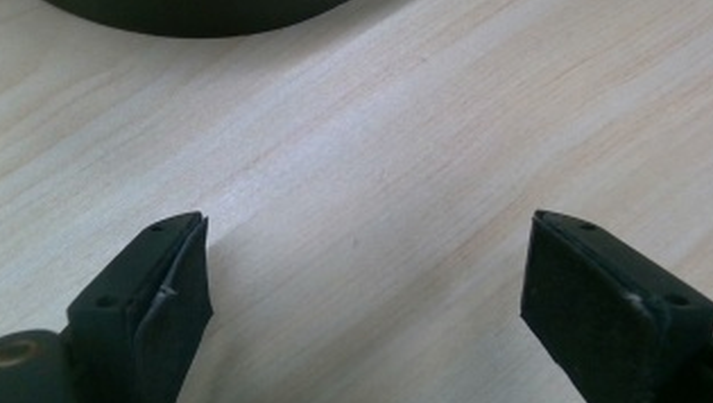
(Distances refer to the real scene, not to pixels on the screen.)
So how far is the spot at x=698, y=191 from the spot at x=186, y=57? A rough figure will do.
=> Roughly 6 in in a straight line.
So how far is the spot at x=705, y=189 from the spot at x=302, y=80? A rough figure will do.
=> Roughly 5 in in a straight line.
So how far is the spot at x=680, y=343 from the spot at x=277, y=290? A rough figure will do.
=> Roughly 3 in in a straight line.
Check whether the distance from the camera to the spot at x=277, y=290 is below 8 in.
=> yes
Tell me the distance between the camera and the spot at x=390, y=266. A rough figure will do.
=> 5 in from the camera.
